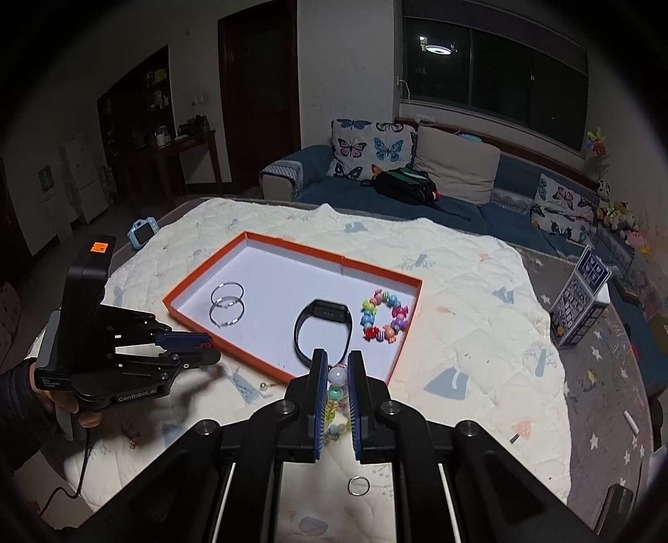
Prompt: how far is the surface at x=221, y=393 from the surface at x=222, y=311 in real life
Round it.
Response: 12 cm

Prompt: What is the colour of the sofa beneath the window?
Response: Blue

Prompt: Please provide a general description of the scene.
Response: The photo shows a dimly lit living room in which a light, patterned quilted cover is spread in front of a sofa. A shallow tray on the cover contains jewellery and a dark wristband, while the gripper in the foreground holds a beaded item. A person's hand holds another black gripper device at the left.

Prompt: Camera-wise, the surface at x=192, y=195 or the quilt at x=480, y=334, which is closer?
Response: the quilt at x=480, y=334

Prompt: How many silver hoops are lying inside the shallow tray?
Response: Two

